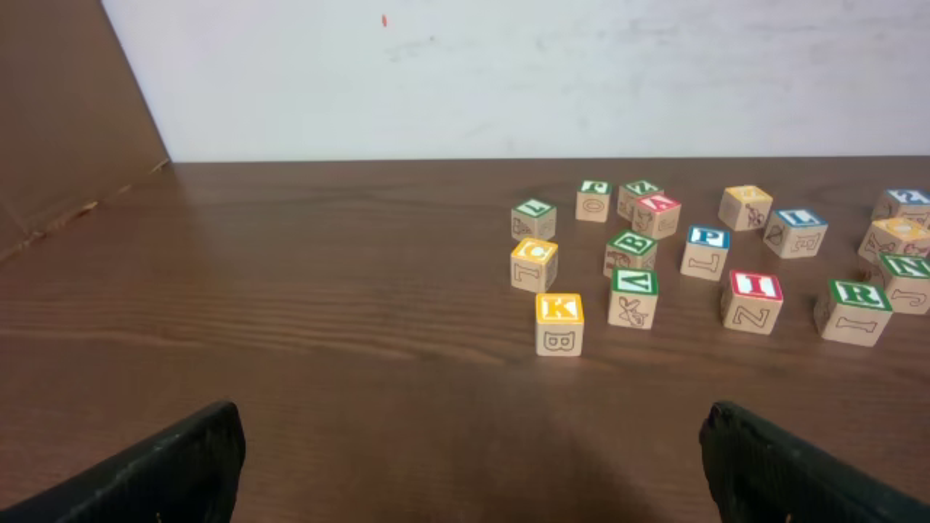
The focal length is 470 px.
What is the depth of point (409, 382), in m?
0.31
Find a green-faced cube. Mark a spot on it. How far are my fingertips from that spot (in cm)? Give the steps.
Where the fingertips would meet: pixel (463, 429), depth: about 9.5 cm
Green-faced cube: pixel (853, 307), depth: about 29.4 cm
Forward = object depth - fingertip depth = 29.4 - 9.5 = 19.9 cm
Right of the fingertips: about 24.4 cm
Down from the fingertips: about -0.5 cm
Straight-line distance = sqrt(forward^2 + right^2 + down^2) = sqrt(19.9^2 + 24.4^2 + (-0.5)^2) = 31.5 cm
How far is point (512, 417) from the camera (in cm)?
27.9
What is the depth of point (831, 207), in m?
0.45
